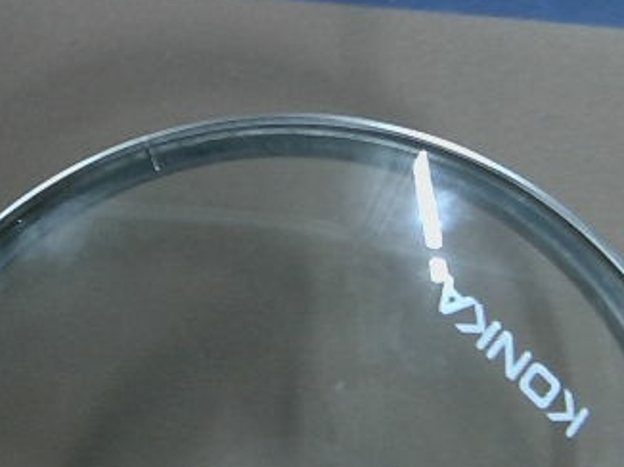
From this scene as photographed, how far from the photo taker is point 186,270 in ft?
0.669

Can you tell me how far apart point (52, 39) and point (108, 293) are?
62mm

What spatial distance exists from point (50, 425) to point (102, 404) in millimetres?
13

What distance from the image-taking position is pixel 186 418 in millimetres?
208

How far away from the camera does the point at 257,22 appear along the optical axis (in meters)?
0.209

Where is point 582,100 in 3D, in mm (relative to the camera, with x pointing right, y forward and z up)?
(65, 219, 32)

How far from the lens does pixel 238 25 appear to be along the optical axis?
20.9 cm

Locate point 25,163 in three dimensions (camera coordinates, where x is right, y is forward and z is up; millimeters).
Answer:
(-67, 204, 16)

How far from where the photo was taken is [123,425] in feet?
0.675

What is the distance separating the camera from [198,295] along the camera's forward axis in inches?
8.07

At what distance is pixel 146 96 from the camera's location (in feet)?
0.678

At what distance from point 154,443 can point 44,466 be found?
0.083 feet

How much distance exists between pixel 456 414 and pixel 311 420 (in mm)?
33

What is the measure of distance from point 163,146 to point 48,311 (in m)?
0.046

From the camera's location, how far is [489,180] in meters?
0.204

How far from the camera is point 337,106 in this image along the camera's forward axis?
212 mm

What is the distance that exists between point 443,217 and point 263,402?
0.194ft

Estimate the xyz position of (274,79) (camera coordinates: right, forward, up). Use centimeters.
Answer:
(-0.9, 21.0, 3.7)
